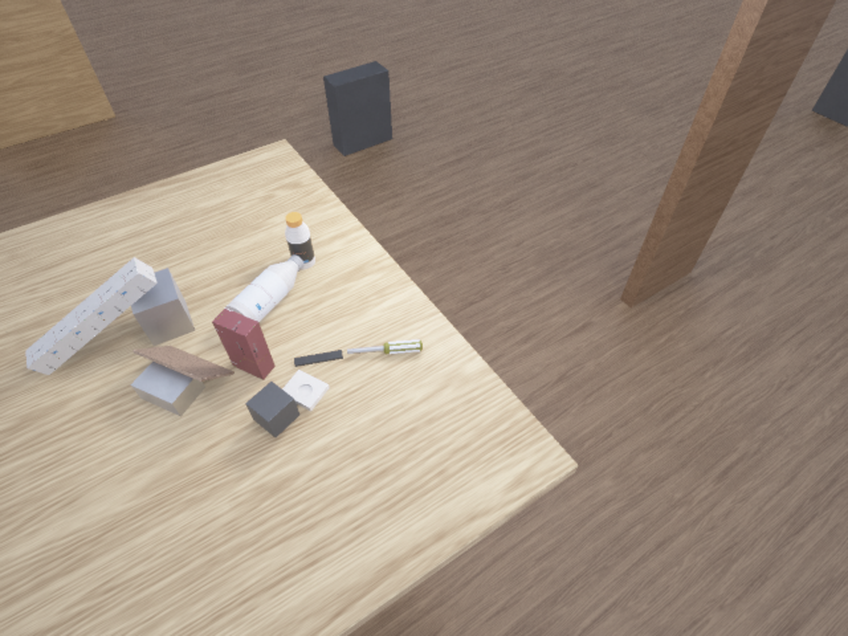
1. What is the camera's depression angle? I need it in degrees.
50°.
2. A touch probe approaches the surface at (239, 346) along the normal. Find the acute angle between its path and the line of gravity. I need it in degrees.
90°.
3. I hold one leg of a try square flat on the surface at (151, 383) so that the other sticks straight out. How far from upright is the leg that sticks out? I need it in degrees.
0°.
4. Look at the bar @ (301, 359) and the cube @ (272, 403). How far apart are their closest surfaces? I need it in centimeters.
6 cm.
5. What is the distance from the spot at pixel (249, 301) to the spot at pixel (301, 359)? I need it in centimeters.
14 cm.
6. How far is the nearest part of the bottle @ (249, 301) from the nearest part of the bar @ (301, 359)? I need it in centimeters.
10 cm.
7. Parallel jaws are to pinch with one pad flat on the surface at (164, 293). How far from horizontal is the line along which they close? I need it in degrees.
90°.
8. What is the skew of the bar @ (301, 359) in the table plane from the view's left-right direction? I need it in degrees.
12°.
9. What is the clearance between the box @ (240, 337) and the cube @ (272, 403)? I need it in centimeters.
5 cm.
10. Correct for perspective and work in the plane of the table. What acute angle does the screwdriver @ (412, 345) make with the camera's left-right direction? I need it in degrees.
6°.
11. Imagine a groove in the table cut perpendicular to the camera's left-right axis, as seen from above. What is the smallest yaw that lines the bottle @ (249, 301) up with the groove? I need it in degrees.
30°.
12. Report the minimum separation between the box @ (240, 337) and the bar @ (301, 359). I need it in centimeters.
3 cm.
